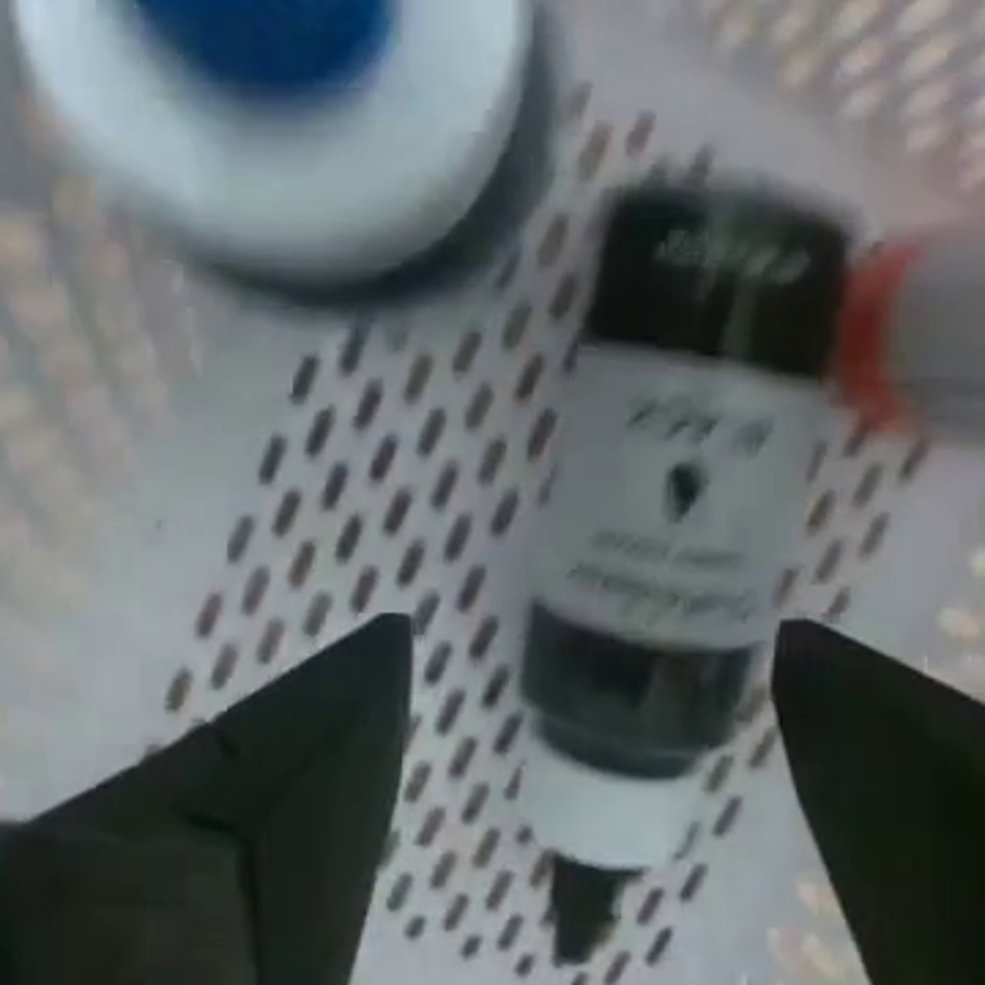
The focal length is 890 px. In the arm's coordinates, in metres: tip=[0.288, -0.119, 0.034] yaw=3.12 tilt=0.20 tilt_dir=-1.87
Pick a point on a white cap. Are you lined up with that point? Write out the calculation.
White cap: pixel (608, 819)
Where the gripper would land: (572, 559)
Offset right in the picture ≈ 0.004 m
Offset up in the picture ≈ -0.036 m
Picture right, in the arm's axes = (cos(yaw), sin(yaw)) = (cos(3.12), sin(3.12)) = (-1.000, 0.022)
Picture up, in the arm's axes = (-sin(yaw), cos(yaw)) = (-0.022, -1.000)
Move = offset right · picture right + offset up · picture up = 0.004 · (-1.000, 0.022) + (-0.036) · (-0.022, -1.000) = (-0.003, 0.036) m
Goal = tip + move = (0.288, -0.119) + (-0.003, 0.036) = (0.285, -0.083) m
Distance to move = √((-0.003)² + 0.036²) = 0.036 m
Lined up (within 0.02 m)? 0.036 ≥ 0.02, so no
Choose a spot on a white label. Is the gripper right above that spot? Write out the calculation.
White label: pixel (737, 419)
Where the gripper would land: (572, 559)
Offset right in the picture ≈ 0.019 m
Offset up in the picture ≈ 0.026 m
Picture right, in the arm's axes = (cos(yaw), sin(yaw)) = (cos(3.12), sin(3.12)) = (-1.000, 0.022)
Picture up, in the arm's axes = (-sin(yaw), cos(yaw)) = (-0.022, -1.000)
Move = offset right · picture right + offset up · picture up = 0.019 · (-1.000, 0.022) + 0.026 · (-0.022, -1.000) = (-0.020, -0.026) m
Goal = tip + move = (0.288, -0.119) + (-0.020, -0.026) = (0.268, -0.145) m
Distance to move = √((-0.020)² + (-0.026)²) = 0.033 m
Lined up (within 0.02 m)? 0.033 ≥ 0.02, so no
